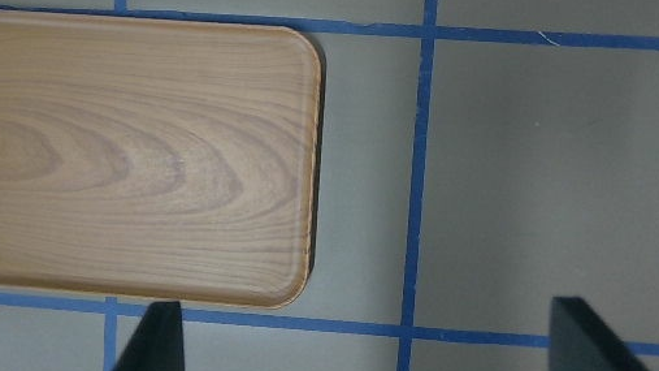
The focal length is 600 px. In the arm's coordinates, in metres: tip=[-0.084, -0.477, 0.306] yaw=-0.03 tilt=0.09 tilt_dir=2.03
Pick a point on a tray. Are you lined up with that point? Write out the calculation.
Tray: at (125, 154)
Going straight down, the gripper lands at: (352, 157)
Error right in the picture ≈ -0.183 m
Error up in the picture ≈ 0.007 m
Picture right, in the arm's axes = (cos(yaw), sin(yaw)) = (cos(-0.03), sin(-0.03)) = (1.000, -0.030)
Picture up, in the arm's axes = (-sin(yaw), cos(yaw)) = (0.030, 1.000)
Move = error right × picture right + error up × picture up = -0.183 × (1.000, -0.030) + 0.007 × (0.030, 1.000) = (-0.183, 0.012) m
Target = tip + move = (-0.084, -0.477) + (-0.183, 0.012) = (-0.267, -0.465) m
Distance to move = √((-0.183)² + 0.012²) = 0.183 m
Lined up (within 0.02 m)? 0.183 ≥ 0.02, so no
